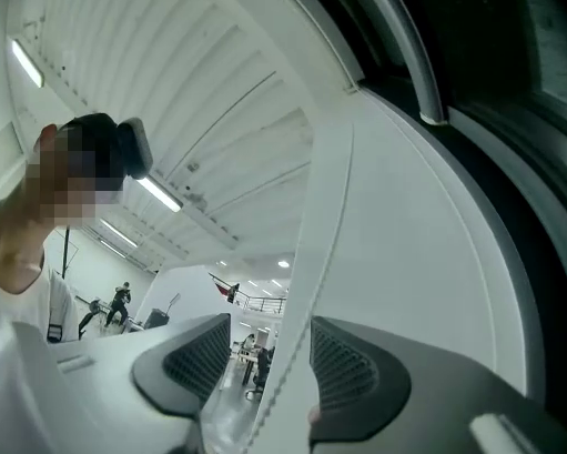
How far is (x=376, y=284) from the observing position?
0.142 m

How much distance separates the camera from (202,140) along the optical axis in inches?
50.79

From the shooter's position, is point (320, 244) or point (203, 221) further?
point (203, 221)

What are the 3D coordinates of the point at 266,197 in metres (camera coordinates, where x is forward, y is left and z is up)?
(1.669, 0.165, 0.303)

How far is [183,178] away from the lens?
166.5 cm

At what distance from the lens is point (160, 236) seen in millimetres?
2905

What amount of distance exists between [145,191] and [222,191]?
133.3 cm

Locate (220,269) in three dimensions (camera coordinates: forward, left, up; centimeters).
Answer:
(447.9, 180.6, -120.1)

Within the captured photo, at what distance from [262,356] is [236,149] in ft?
11.125

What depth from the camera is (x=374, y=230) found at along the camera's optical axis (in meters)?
0.181

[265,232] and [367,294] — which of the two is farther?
[265,232]

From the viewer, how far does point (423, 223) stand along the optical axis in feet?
0.479

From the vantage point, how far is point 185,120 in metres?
1.151

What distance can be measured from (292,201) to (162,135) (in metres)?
1.433

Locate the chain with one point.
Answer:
(301,326)

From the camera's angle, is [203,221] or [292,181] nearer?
[292,181]

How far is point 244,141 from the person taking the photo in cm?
125.1

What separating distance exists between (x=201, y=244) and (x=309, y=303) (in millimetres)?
3054
